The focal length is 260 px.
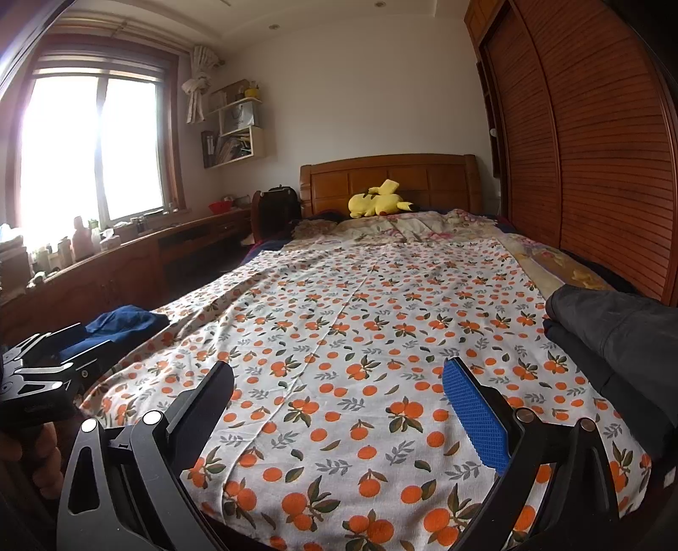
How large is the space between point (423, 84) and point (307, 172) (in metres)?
1.317

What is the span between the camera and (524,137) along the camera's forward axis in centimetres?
102.1

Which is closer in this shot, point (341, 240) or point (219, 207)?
point (341, 240)

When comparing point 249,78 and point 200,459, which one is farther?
point 249,78

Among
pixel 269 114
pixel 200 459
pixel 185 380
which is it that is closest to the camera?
pixel 200 459

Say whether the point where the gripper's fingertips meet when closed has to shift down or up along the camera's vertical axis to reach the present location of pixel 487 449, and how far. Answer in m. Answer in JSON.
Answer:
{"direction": "down", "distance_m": 0.018}

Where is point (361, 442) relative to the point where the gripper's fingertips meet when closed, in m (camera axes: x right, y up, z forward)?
(0.025, -0.144, 0.138)

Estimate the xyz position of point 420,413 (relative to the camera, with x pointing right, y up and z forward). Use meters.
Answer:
(0.101, -0.157, 0.290)

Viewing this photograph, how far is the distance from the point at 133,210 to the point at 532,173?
2664 mm

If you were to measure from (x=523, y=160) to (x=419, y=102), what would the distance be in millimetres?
1084

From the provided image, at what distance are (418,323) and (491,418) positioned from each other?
1.602 ft

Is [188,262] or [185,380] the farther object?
[188,262]

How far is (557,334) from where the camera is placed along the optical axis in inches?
13.72

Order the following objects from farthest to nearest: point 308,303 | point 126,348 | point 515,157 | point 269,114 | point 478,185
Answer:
point 269,114 → point 478,185 → point 515,157 → point 308,303 → point 126,348

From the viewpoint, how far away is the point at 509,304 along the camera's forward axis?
0.536 metres

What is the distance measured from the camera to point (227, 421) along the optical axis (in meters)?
0.316

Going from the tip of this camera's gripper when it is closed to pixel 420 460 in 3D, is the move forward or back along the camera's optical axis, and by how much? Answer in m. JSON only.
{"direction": "forward", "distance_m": 0.095}

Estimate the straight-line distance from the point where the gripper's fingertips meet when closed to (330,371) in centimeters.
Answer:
30.6

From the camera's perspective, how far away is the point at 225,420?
31.8cm

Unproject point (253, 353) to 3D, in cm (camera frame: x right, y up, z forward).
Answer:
(-17.4, -13.1, 49.4)

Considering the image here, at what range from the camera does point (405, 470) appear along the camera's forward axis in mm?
218

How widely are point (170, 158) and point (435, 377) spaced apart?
2379 millimetres

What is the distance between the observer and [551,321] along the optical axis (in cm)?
37.9

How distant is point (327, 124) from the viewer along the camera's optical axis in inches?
76.92

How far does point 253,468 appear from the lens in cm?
23.2

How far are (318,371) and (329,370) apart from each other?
0.059 ft

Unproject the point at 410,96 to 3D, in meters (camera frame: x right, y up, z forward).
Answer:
(0.600, 1.618, 1.704)
